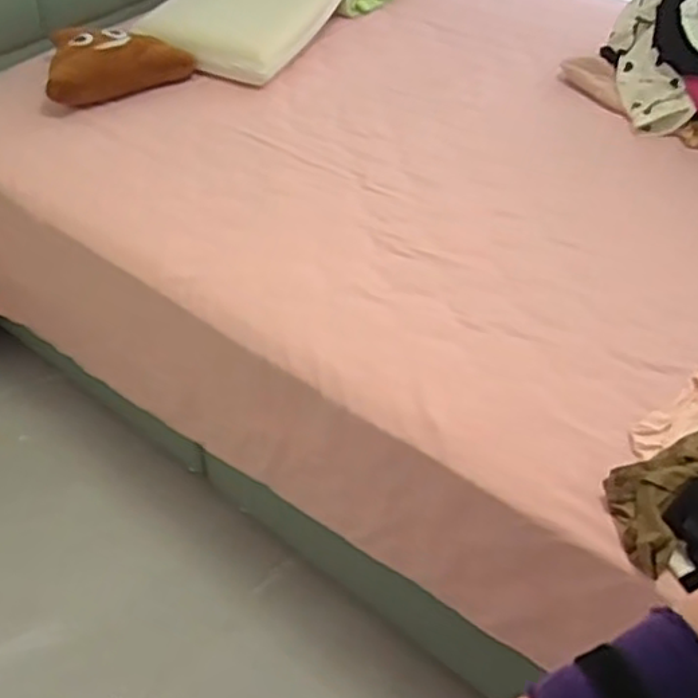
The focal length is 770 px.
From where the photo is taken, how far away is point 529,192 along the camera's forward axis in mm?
1554

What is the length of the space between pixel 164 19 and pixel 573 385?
4.680 ft

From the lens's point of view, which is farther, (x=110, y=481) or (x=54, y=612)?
(x=110, y=481)

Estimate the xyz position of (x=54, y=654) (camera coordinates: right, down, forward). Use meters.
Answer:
(-0.540, 0.556, 1.405)

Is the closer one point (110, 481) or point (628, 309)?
point (628, 309)

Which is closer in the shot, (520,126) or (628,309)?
(628,309)

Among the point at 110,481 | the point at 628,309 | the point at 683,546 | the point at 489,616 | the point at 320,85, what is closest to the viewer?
the point at 683,546

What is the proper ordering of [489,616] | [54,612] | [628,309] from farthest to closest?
[54,612] > [628,309] > [489,616]

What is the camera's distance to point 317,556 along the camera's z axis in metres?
1.476

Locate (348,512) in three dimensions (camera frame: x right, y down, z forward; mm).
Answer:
(-3, 268, 1290)

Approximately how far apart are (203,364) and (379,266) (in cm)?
35.8

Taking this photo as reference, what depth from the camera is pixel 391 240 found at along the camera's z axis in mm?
1419

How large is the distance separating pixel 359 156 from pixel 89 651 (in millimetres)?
1115

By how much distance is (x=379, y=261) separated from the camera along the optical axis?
1.382 meters

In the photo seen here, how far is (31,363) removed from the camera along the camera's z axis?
186.6 cm

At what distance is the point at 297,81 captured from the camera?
1886mm

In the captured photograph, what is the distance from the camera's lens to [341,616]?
4.924 feet

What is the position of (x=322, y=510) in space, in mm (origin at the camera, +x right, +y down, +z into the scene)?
(-47, 275, 1334)

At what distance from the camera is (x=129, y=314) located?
1425 millimetres

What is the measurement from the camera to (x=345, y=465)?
1238 millimetres

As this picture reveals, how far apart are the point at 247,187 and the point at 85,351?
493mm

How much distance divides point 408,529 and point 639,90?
114.5cm

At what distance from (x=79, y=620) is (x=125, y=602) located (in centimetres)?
8.8
